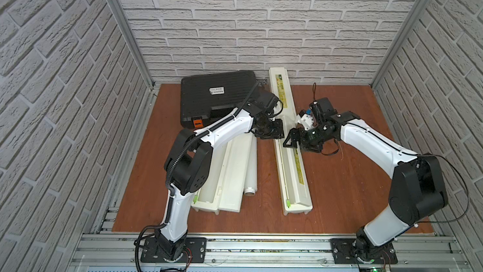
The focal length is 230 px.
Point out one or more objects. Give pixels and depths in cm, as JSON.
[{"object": "white plastic wrap roll", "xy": [251, 185], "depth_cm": 84.8}, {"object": "aluminium base rail", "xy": [231, 257], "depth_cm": 74.4}]
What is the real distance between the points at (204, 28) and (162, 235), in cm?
80.0
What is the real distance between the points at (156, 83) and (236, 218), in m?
0.819
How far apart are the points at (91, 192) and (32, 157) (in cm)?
28.7
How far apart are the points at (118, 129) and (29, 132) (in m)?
0.404
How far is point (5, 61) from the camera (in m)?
0.518
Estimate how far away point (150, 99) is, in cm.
119.9
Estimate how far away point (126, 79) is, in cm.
104.7
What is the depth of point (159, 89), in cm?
121.7
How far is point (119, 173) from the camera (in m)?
0.976
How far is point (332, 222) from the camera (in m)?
0.820
